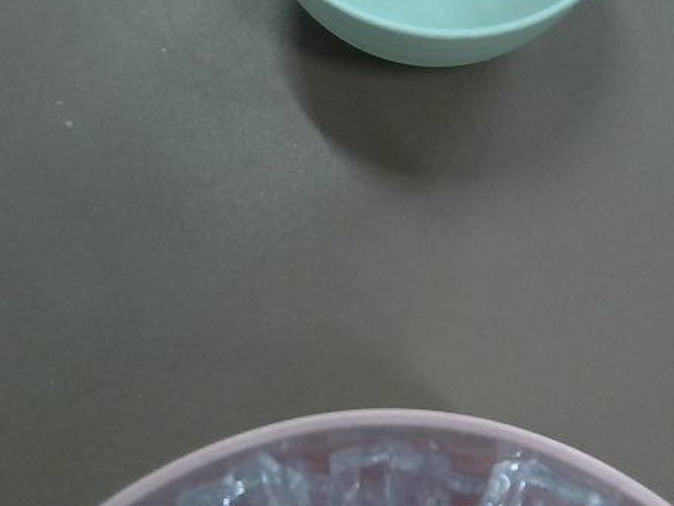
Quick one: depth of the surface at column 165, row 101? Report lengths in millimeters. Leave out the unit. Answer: 270
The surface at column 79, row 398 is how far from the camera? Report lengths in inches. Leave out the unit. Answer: 9.5
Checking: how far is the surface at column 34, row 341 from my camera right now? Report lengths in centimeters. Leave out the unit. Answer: 24.7
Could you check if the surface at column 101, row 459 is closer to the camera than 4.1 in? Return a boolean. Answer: false
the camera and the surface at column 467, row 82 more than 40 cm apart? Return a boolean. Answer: false
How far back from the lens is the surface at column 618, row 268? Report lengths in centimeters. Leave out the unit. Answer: 25.3
